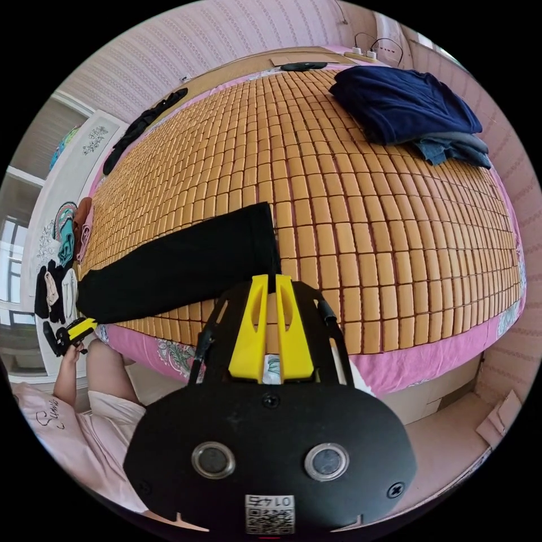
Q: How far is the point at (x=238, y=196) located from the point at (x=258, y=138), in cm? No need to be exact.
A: Approx. 15 centimeters
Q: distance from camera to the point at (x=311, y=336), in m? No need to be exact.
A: Approx. 0.07 meters
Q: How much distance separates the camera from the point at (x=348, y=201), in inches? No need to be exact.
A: Approx. 7 inches
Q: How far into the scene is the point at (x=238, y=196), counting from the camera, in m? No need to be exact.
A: Approx. 0.22 meters
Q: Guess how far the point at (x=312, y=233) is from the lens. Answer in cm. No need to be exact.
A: Approx. 19 centimeters
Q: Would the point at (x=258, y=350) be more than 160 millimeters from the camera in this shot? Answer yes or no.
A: No
